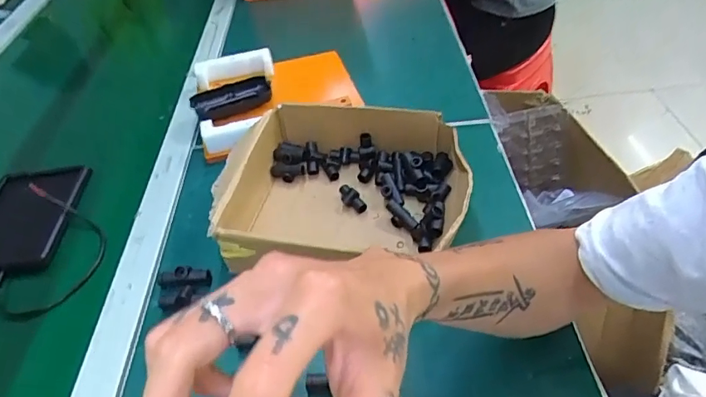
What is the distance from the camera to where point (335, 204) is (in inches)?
21.71

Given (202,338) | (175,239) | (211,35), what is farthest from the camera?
(211,35)

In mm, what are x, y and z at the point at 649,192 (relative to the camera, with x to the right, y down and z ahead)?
(219, -5, 356)

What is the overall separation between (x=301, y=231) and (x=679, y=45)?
1.653 m

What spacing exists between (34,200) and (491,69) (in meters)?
0.905

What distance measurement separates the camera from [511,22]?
993mm

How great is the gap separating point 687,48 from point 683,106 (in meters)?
0.198

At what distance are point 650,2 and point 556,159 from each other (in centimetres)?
101.9

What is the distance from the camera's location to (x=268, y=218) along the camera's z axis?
0.536m

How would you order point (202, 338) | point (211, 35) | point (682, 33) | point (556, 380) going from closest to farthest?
point (202, 338), point (556, 380), point (211, 35), point (682, 33)

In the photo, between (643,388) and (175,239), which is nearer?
(175,239)

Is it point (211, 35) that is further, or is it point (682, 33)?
point (682, 33)

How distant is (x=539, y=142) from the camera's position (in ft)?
2.782

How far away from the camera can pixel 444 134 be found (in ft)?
1.812

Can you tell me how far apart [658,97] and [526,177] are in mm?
1091

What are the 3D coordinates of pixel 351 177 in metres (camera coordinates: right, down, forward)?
(-0.001, -0.025, 0.564)

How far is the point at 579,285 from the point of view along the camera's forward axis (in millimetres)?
374

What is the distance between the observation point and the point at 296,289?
181mm

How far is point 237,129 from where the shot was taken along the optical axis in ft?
1.958

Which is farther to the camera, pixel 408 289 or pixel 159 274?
pixel 159 274

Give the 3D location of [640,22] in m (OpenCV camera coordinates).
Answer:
(0.922, -0.565, 1.542)

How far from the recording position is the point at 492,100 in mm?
794

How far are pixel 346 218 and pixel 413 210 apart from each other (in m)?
0.074
